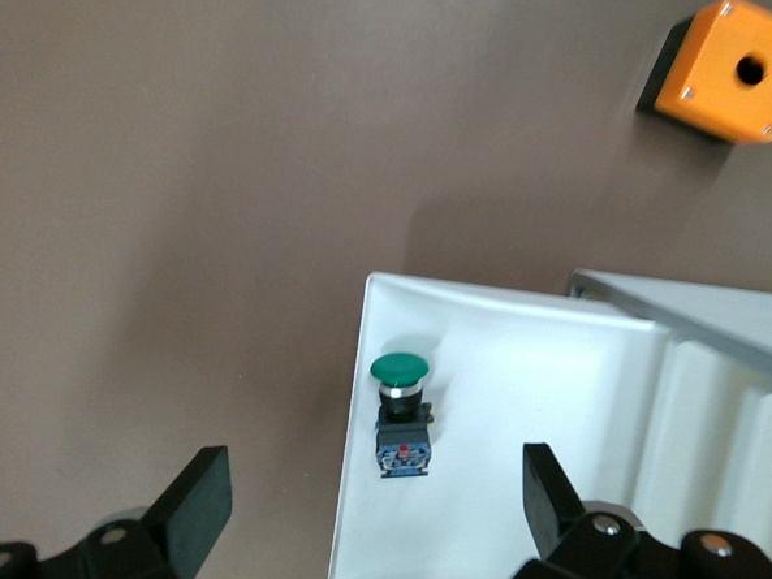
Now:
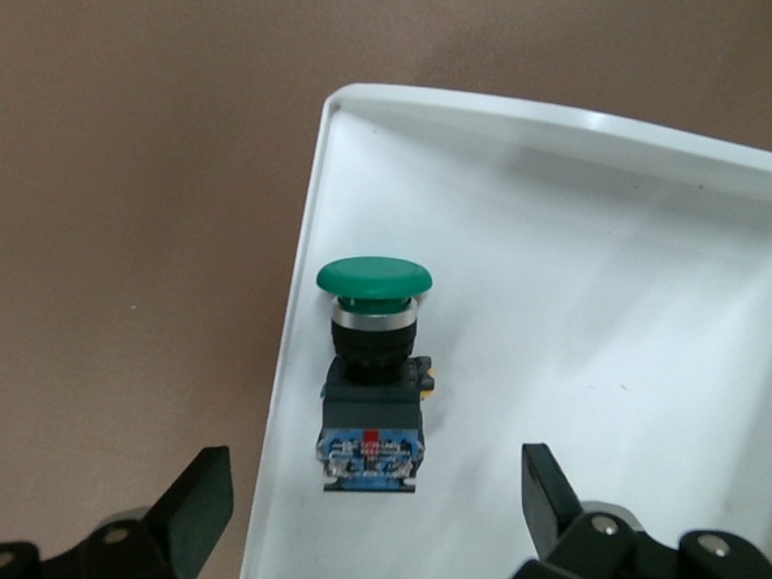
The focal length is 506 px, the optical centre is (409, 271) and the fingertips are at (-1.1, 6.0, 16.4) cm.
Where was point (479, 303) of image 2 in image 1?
[456, 373]
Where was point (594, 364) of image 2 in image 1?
[521, 399]
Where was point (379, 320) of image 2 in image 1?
[403, 391]
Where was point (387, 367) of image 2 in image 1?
[408, 413]
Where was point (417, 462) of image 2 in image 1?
[428, 459]
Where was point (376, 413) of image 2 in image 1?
[405, 436]
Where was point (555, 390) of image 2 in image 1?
[500, 414]
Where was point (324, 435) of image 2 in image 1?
[379, 449]
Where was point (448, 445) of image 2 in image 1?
[444, 448]
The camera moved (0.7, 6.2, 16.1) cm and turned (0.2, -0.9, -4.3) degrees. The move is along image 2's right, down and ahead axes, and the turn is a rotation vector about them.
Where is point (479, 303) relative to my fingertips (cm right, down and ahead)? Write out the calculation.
Match in image 1: (456, 373)
Lens distortion: small
With the camera's turn undone = (456, 373) rotated by (-0.2, 0.9, 4.3) degrees = (456, 379)
Disparity in y = 379 - 303 = 76 px
Pixels from centre = 379 - 271 = 108 px
Depth = (focal length * move down - pixels from centre * move ahead) / disparity = (506 * 6.2 - 108 * 16.1) / 76 = (3137.2 - 1738.8) / 76 = 1398.4 / 76 = 18.4 cm
Right of the camera = (x - centre x) * depth / focal length = (479 - 409) * 18.4 / 506 = 2.5 cm
Down from the camera = (y - centre y) * depth / focal length = (303 - 271) * 18.4 / 506 = 1.2 cm
From the fingertips = (right, down, depth) - fingertips = (2.5, 1.2, 18.4) - (-1.1, 6.0, 16.4) = (3.6, -4.8, 2.0) cm
Between the fingers? no
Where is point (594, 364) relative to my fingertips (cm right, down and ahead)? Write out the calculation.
Match in image 1: (521, 399)
Lens distortion: small
With the camera's turn undone = (521, 399) rotated by (-0.2, 0.9, 4.3) degrees = (519, 410)
Disparity in x = 519 - 594 = -75 px
Pixels from centre = 519 - 409 = 110 px
Depth = (focal length * move right - pixels from centre * move ahead) / disparity = (506 * 0.7 - 110 * 16.1) / (-75) = (354.2 - 1771) / (-75) = -1416.8 / (-75) = 18.9 cm
Right of the camera = (x - centre x) * depth / focal length = (594 - 409) * 18.9 / 506 = 6.9 cm
Down from the camera = (y - centre y) * depth / focal length = (364 - 271) * 18.9 / 506 = 3.5 cm
From the fingertips = (right, down, depth) - fingertips = (6.9, 3.5, 18.9) - (-1.1, 6.0, 16.4) = (8.0, -2.5, 2.5) cm
Between the fingers? no
